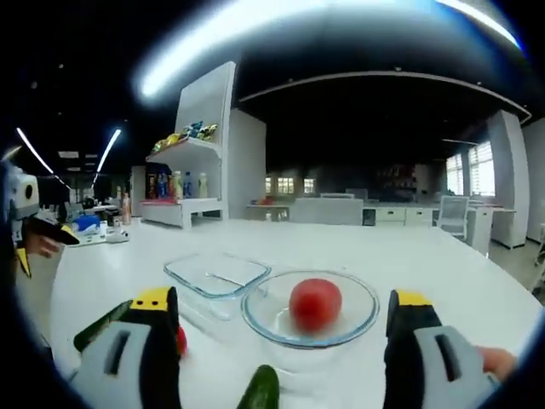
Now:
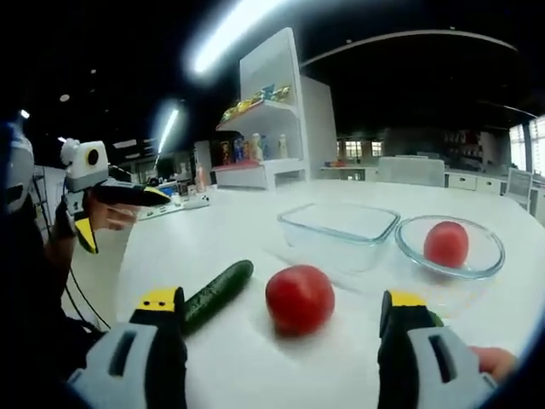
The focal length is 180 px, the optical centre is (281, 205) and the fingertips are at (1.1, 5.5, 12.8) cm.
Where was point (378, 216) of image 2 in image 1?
[252, 268]
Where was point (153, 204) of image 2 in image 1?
[68, 242]
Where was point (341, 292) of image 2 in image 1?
[200, 337]
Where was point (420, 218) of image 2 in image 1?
[289, 274]
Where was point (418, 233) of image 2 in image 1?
[285, 289]
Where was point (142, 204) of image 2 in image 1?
[61, 240]
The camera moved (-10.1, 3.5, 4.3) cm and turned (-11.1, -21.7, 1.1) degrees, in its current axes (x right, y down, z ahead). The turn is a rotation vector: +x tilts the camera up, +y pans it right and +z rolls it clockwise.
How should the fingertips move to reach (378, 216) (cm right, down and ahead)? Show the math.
In image 1: (252, 268)
Lens distortion: too large to triangulate
Depth ≈ 28.8 cm
Right of the camera ≈ 17.4 cm
Down from the camera ≈ 2.1 cm
From the fingertips = (right, down, depth) - fingertips = (17.4, 2.1, 28.8) - (1.1, 5.5, 12.8) = (16.3, -3.4, 16.0) cm
Would the fingertips close on that exact spot? no
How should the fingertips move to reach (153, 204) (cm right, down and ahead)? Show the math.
In image 1: (68, 242)
Lens distortion: too large to triangulate
Depth ≈ 22.7 cm
Right of the camera ≈ -19.9 cm
Down from the camera ≈ -0.2 cm
From the fingertips = (right, down, depth) - fingertips = (-19.9, -0.2, 22.7) - (1.1, 5.5, 12.8) = (-21.0, -5.7, 9.9) cm
Would the fingertips close on that exact spot? no
